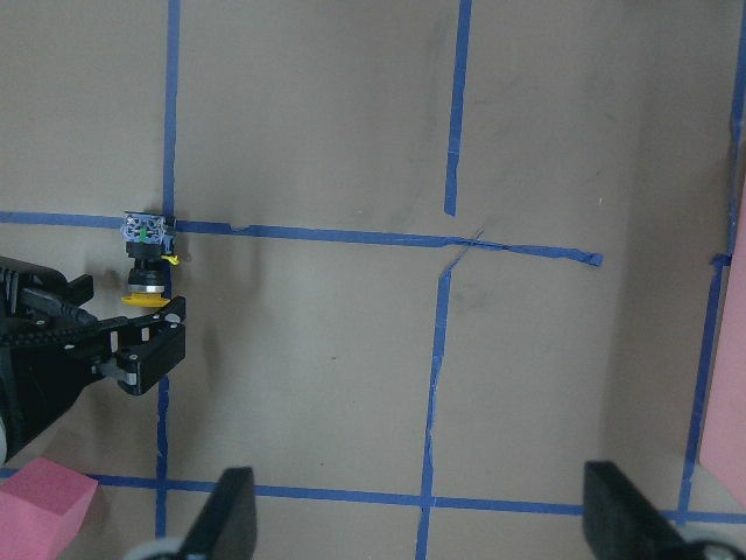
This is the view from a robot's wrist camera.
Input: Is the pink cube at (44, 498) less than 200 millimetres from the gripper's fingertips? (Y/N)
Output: N
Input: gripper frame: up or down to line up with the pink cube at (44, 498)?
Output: down
